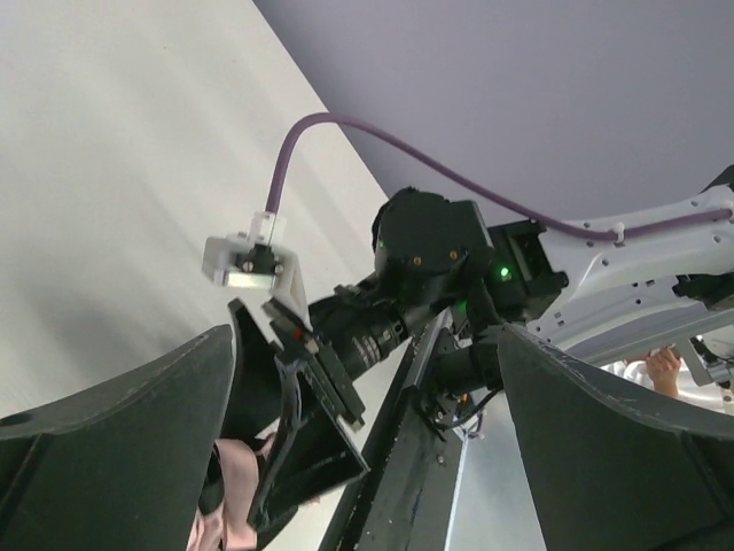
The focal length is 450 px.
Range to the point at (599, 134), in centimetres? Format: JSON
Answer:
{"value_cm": 73.4}
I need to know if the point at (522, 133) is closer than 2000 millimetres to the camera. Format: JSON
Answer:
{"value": true}
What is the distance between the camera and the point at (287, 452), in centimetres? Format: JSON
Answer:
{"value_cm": 27.0}
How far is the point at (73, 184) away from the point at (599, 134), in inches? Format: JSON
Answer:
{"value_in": 29.1}
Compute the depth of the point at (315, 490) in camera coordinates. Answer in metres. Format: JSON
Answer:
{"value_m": 0.279}
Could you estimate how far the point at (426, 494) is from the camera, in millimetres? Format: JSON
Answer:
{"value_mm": 508}
